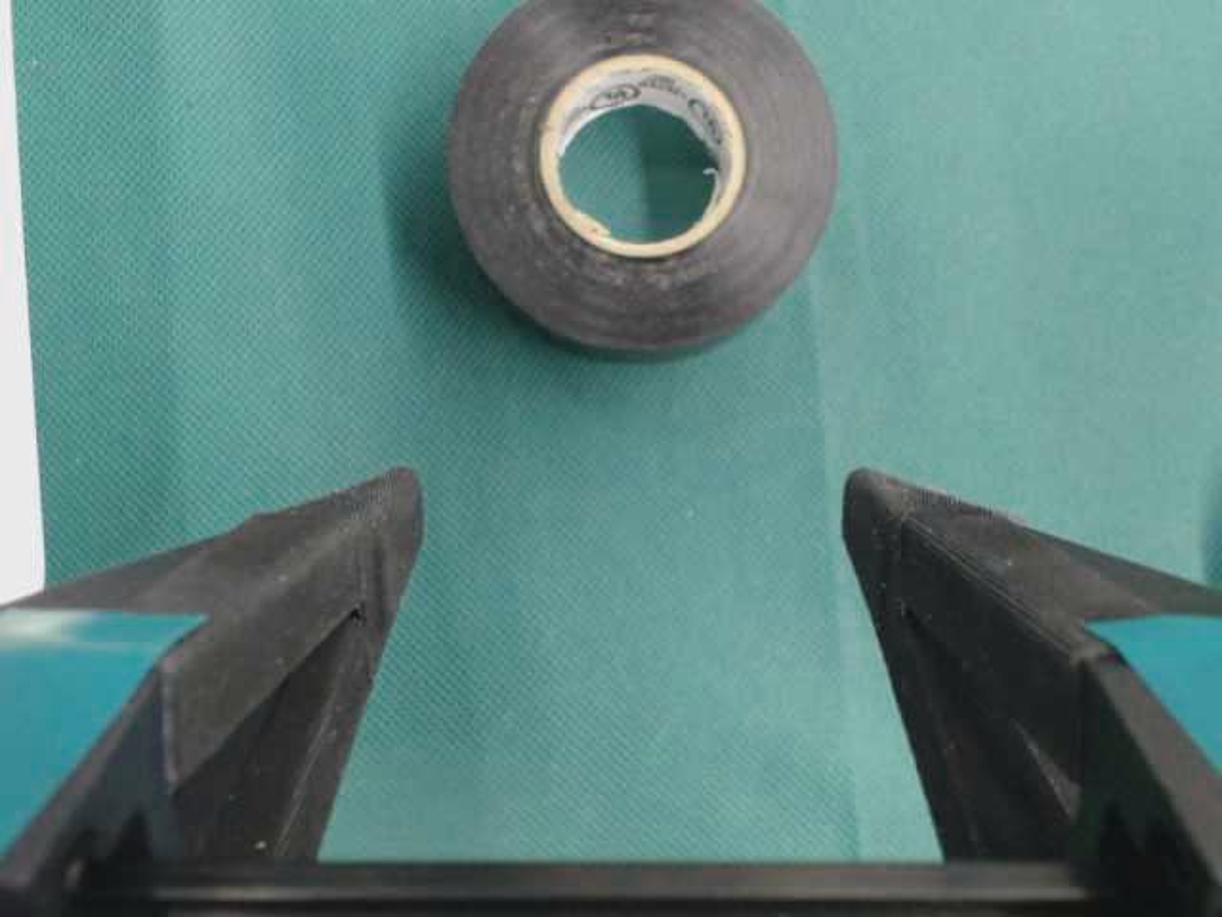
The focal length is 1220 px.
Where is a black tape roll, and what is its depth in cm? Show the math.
Position in the image: (715, 62)
Edge pixels: (451, 177), (835, 177)
Size in the image = 835 − 451 = 384 px
True size ≈ 6.8 cm
Distance = focal length × true size / size in the image = 1220 × 6.8 / 384 = 21.6 cm
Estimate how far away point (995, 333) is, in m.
0.24
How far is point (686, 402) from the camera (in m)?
0.23
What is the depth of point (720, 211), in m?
0.21
